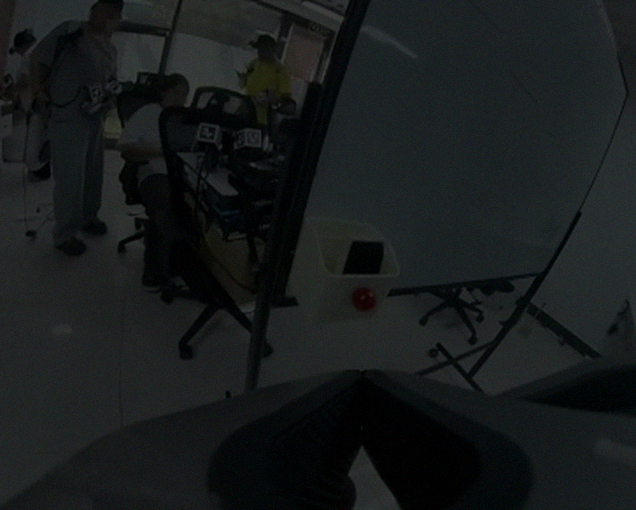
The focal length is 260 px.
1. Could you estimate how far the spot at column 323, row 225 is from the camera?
398 millimeters
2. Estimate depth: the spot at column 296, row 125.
307 millimeters
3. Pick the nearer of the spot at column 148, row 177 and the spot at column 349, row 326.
the spot at column 148, row 177
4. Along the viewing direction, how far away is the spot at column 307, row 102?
293 millimeters
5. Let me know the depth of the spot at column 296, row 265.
396 millimeters
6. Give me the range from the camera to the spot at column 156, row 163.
1323 millimeters
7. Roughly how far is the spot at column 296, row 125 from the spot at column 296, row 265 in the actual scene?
198 millimeters
